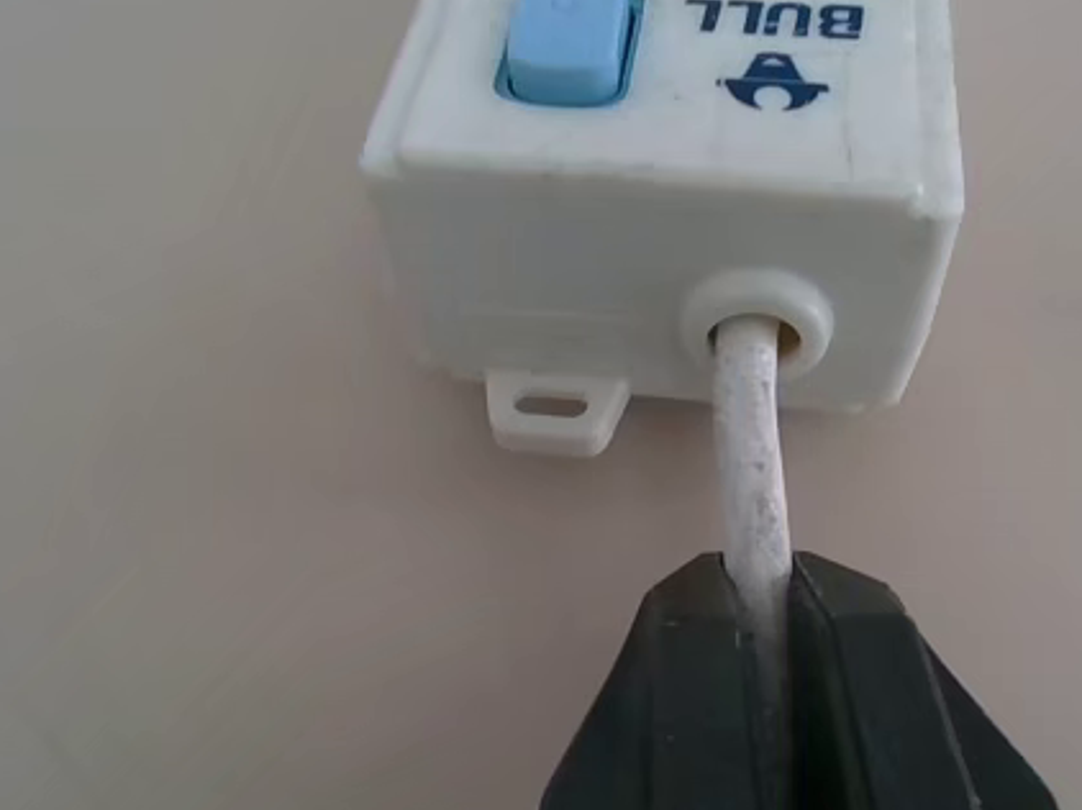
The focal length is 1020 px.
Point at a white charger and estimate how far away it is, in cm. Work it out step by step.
Position in the image: (667, 114)
Opposite edges: (367, 175), (960, 175)
Apparent span = 960 − 367 = 593 px
Physical span ≈ 6.0 cm
Depth = focal length × physical span ÷ apparent span = 1020 × 6.0 ÷ 593 = 10.3 cm
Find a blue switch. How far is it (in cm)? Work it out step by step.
Position in the image: (570, 34)
Opposite edges: (512, 29), (632, 40)
Apparent span = √((632 − 512)² + (40 − 29)²) = 121 px
Physical span ≈ 1.3 cm
Depth = focal length × physical span ÷ apparent span = 1020 × 1.3 ÷ 121 = 11.0 cm
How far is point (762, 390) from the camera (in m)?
0.104
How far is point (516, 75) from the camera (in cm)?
10.3
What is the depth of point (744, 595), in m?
0.092
